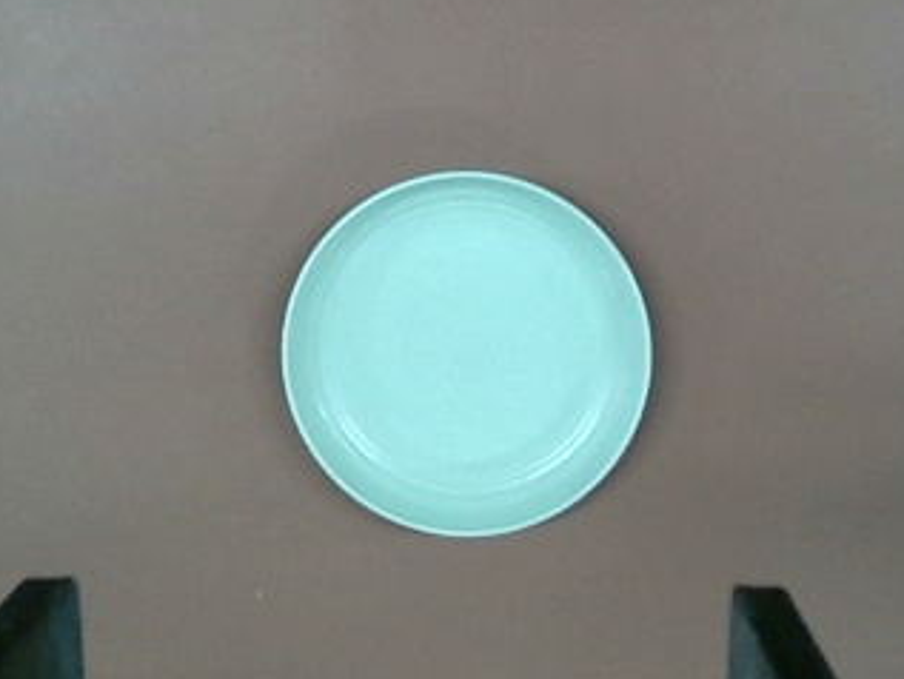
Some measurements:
To fit around the green plate @ [469, 355], the fingers should spread 200 mm.
